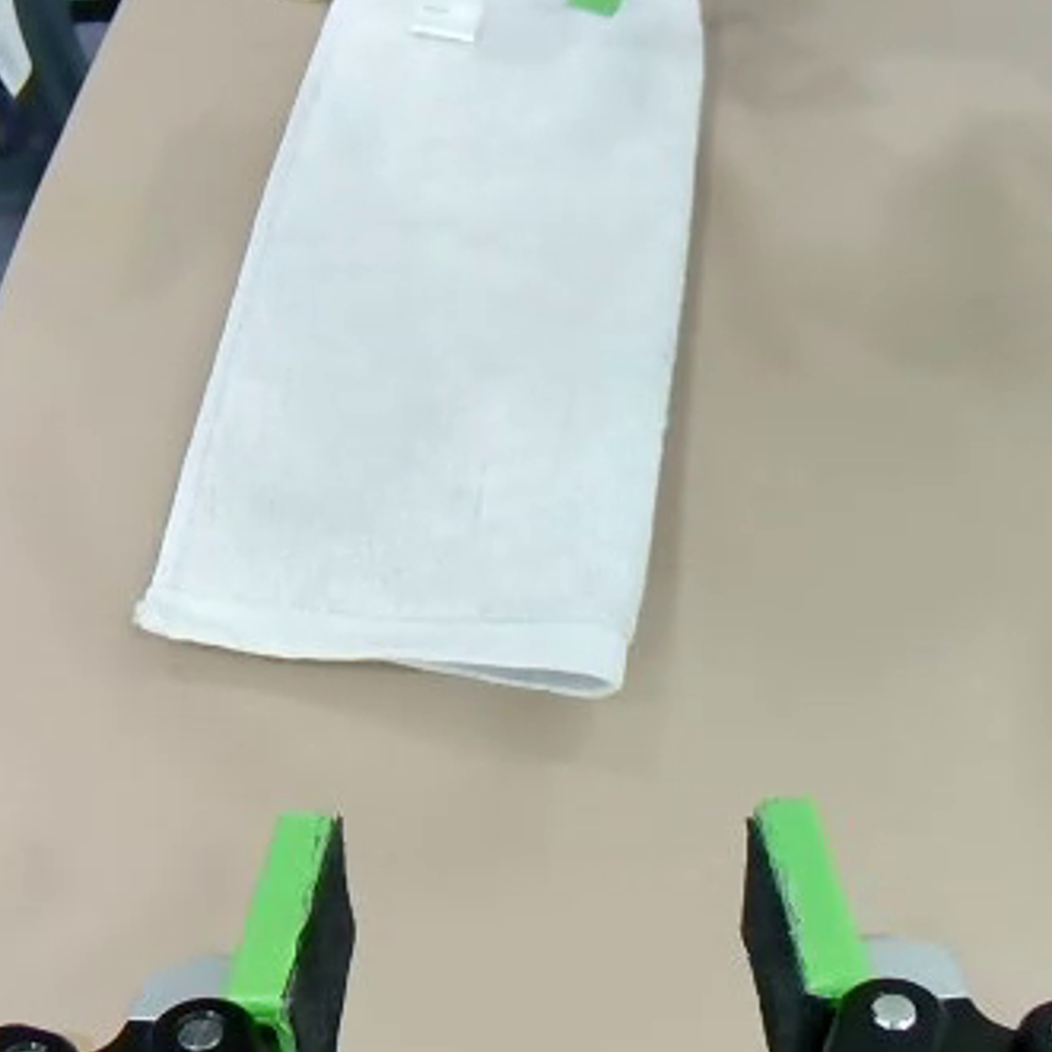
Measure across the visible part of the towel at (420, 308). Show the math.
Actual size ≈ 17.9 cm
Opposite edges: (240, 284), (675, 344)
Size in the image = sqrt((675 - 240)^2 + (344 - 284)^2) = 439 px
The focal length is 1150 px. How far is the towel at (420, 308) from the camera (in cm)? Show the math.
Distance = focal length * actual size / size in the image = 1150 * 17.9 / 439 = 46.9 cm
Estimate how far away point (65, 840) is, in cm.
37.1
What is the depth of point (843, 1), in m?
0.540
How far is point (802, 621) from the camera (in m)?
0.420
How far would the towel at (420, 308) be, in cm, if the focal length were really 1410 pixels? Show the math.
Distance = focal length * actual size / size in the image = 1410 * 17.9 / 439 = 57.5 cm
